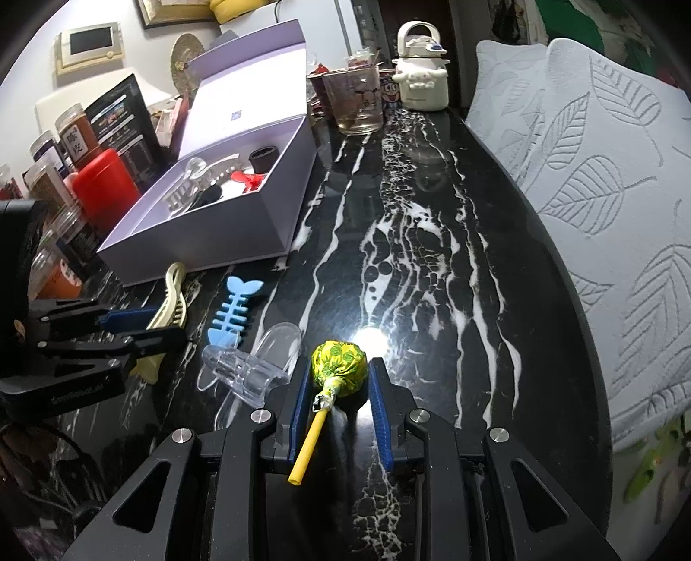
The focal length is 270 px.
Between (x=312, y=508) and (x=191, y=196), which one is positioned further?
(x=191, y=196)

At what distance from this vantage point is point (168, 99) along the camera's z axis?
429 mm

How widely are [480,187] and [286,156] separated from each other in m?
0.18

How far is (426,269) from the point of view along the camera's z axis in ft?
0.54

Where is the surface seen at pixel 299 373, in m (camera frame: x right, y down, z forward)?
(-0.016, 0.032, 0.104)

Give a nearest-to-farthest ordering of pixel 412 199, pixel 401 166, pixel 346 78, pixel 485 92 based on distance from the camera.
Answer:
pixel 412 199 < pixel 401 166 < pixel 346 78 < pixel 485 92

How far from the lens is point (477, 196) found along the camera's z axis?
0.20m

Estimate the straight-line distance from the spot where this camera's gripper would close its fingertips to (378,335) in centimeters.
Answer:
2.8

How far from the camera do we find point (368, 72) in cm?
27.5

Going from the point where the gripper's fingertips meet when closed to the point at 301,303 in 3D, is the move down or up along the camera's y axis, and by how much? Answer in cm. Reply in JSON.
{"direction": "up", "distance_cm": 3.1}

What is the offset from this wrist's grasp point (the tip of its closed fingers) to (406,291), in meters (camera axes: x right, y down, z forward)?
(0.039, -0.038, 0.028)

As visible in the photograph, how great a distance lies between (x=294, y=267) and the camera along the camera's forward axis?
0.19 meters

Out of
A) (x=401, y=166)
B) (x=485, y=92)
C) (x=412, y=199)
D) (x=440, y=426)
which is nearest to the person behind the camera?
(x=440, y=426)

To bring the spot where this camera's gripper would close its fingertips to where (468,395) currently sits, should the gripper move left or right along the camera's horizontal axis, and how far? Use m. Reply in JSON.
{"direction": "right", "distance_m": 0.061}

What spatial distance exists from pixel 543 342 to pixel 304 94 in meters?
0.39

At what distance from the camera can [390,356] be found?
13.4 centimetres

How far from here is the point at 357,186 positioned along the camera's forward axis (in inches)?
9.75

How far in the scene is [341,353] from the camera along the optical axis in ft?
0.36

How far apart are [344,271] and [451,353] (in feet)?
0.29

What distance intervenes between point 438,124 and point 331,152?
19.1 centimetres

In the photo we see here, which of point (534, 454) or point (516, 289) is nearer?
point (534, 454)

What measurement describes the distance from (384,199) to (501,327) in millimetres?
149

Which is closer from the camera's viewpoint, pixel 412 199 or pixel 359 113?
pixel 412 199

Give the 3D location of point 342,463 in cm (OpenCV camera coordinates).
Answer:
(0.1, 7.7, 10.4)

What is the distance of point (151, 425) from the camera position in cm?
12.8

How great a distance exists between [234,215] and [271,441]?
153 millimetres

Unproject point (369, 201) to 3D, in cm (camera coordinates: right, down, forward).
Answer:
(2.6, -8.3, 22.6)
